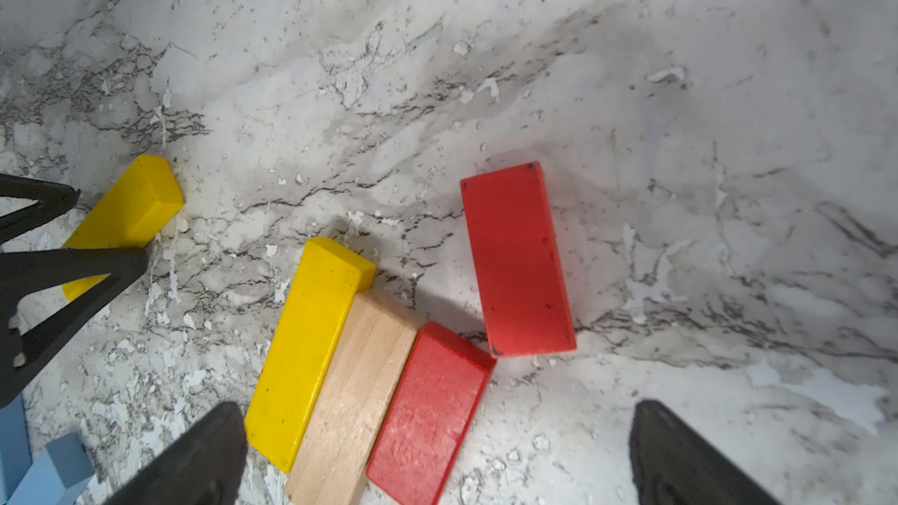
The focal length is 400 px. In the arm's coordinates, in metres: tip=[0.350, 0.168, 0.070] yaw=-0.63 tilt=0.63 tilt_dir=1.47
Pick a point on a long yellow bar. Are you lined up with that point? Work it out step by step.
Long yellow bar: at (335, 274)
Going straight down, the gripper lands at: (478, 362)
Offset right in the image ≈ -0.060 m
Offset up in the image ≈ 0.027 m
Image right, in the arm's axes = (cos(yaw), sin(yaw)) = (cos(-0.63), sin(-0.63)) = (0.808, -0.589)
Image up, in the arm's axes = (-sin(yaw), cos(yaw)) = (0.589, 0.808)
Move = offset right · image right + offset up · image up = -0.060 · (0.808, -0.589) + 0.027 · (0.589, 0.808) = (-0.033, 0.057) m
New position = tip + move = (0.350, 0.168) + (-0.033, 0.057) = (0.317, 0.225) m
Distance to move = √((-0.033)² + 0.057²) = 0.066 m
Lined up (within 0.02 m)? 0.066 ≥ 0.02, so no
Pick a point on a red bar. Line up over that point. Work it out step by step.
Red bar: at (528, 318)
Going straight down, the gripper lands at: (478, 362)
Offset right in the image ≈ 0.018 m
Offset up in the image ≈ 0.017 m
Image right, in the arm's axes = (cos(yaw), sin(yaw)) = (cos(-0.63), sin(-0.63)) = (0.808, -0.589)
Image up, in the arm's axes = (-sin(yaw), cos(yaw)) = (0.589, 0.808)
Move = offset right · image right + offset up · image up = 0.018 · (0.808, -0.589) + 0.017 · (0.589, 0.808) = (0.025, 0.003) m
New position = tip + move = (0.350, 0.168) + (0.025, 0.003) = (0.375, 0.171) m
Distance to move = √(0.025² + 0.003²) = 0.025 m
Lined up to begin with (within 0.02 m)? 0.025 ≥ 0.02, so no
